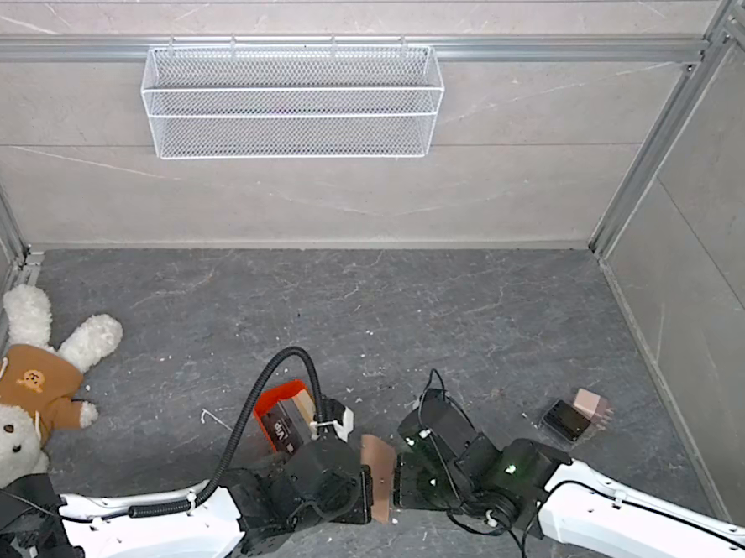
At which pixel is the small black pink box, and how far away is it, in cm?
(571, 421), 96.0 cm
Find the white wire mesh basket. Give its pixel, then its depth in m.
(367, 120), 1.004 m
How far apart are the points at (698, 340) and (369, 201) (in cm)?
60.4
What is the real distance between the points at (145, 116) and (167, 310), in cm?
37.4
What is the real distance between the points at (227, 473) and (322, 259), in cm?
66.6
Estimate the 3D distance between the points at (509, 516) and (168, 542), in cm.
31.3
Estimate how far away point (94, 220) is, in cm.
121.9
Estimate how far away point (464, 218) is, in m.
1.217
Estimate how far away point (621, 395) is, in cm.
102.5
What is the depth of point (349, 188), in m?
1.164
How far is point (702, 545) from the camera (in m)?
0.468
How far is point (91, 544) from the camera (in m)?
0.463
